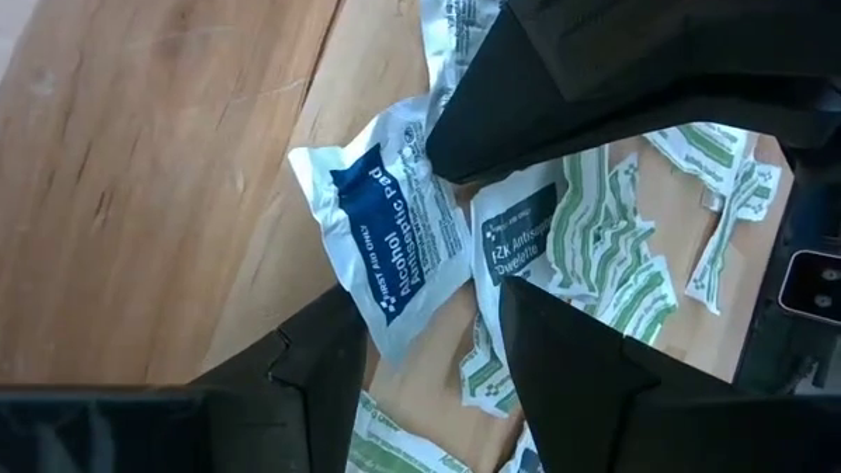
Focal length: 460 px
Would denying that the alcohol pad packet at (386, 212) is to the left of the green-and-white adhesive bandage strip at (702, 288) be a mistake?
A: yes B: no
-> A
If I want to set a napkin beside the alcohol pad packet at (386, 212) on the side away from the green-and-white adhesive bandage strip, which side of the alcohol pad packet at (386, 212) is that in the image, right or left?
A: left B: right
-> A
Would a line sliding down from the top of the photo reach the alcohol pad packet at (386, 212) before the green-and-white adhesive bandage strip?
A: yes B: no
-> A
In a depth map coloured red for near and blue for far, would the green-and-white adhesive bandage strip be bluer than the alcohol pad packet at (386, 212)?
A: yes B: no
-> A
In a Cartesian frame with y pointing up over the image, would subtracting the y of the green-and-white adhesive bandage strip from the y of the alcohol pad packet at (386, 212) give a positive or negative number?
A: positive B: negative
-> A
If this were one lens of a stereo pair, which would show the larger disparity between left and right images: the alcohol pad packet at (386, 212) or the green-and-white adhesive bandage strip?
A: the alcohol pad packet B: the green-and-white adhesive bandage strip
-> A
